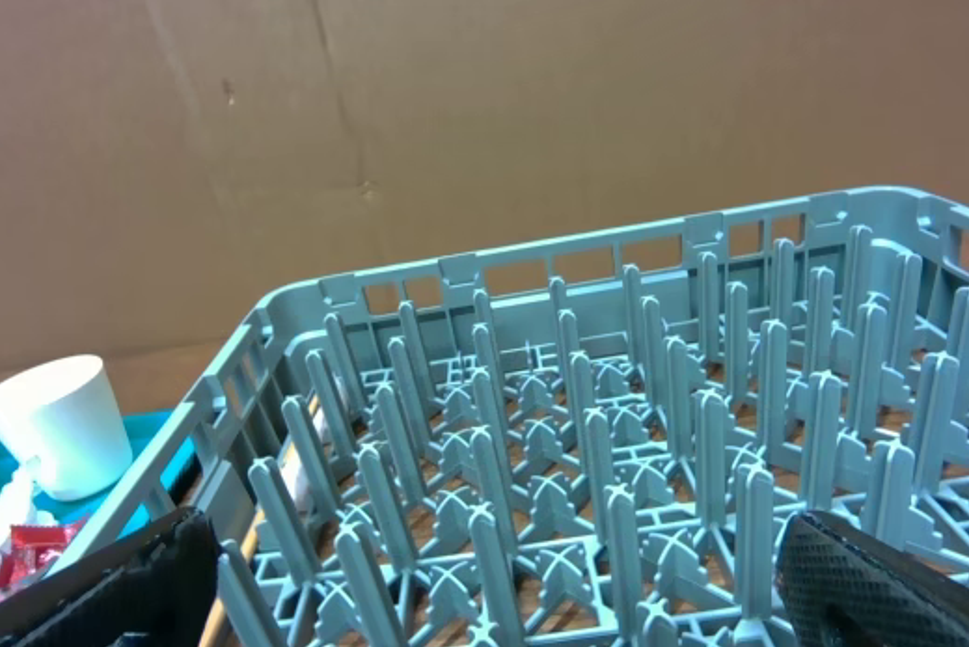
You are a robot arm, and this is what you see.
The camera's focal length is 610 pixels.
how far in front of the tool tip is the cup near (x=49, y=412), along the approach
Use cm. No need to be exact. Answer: 25 cm
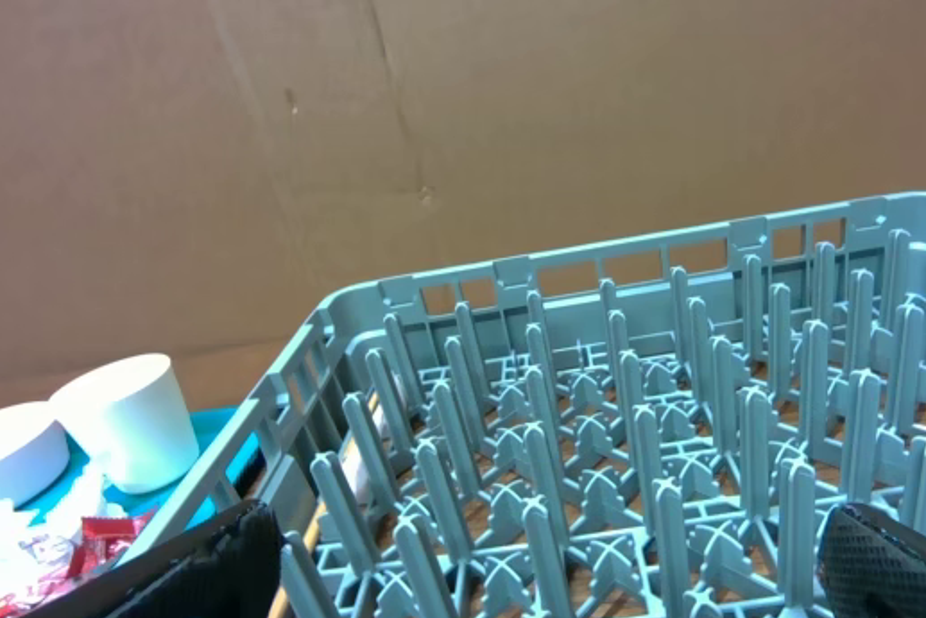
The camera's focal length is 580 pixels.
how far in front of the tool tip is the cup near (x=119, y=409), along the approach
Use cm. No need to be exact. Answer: 25 cm
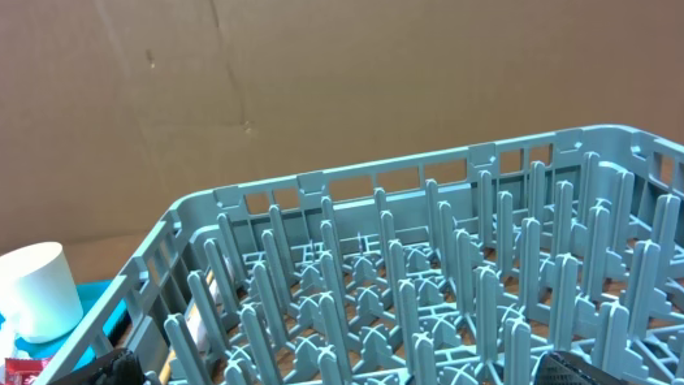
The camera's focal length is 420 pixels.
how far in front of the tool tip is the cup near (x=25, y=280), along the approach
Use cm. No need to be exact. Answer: 25 cm
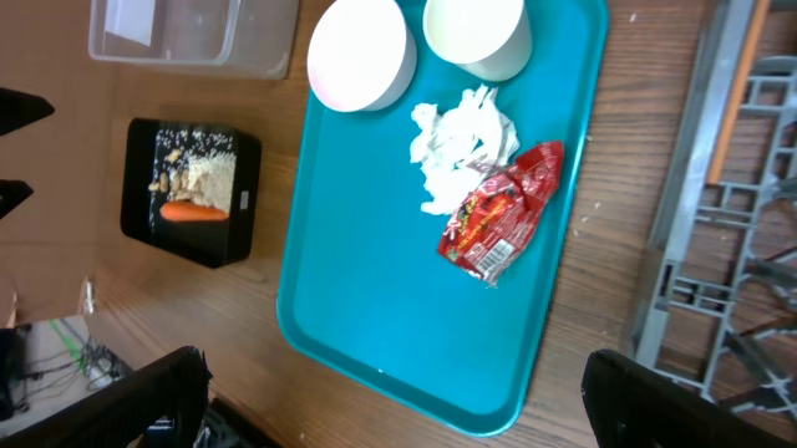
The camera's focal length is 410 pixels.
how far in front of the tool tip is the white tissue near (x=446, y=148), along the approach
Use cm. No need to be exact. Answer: 29 cm
